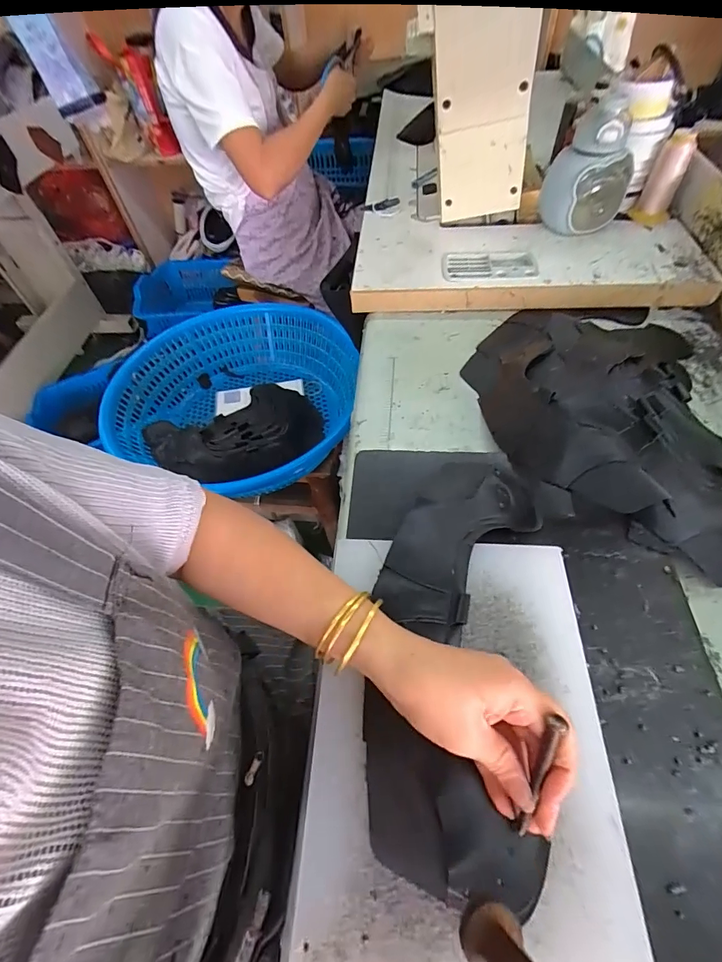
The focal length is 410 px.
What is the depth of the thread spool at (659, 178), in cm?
67.4
